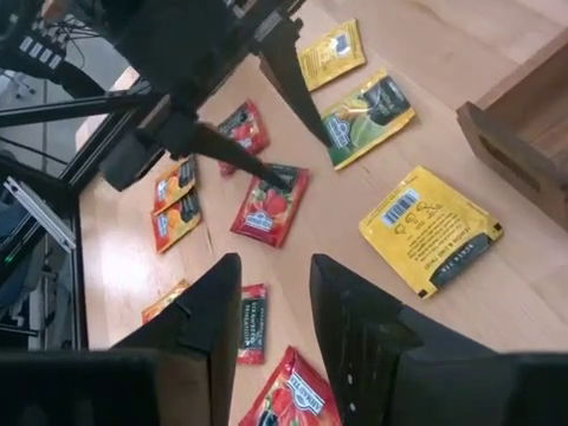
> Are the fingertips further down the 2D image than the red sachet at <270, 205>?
yes
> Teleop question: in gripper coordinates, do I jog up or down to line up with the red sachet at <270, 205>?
down
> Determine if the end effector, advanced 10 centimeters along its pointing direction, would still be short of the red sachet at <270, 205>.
yes
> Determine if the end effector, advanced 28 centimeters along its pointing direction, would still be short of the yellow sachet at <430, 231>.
no
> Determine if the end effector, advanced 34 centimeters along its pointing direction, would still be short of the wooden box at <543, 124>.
no
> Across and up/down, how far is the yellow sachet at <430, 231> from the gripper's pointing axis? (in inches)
right: 4.4 inches; down: 1.8 inches
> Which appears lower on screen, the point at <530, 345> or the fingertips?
the point at <530, 345>
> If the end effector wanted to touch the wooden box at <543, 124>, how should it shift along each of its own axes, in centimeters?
right: 17.0 centimeters; up: 2.4 centimeters; forward: 13.7 centimeters
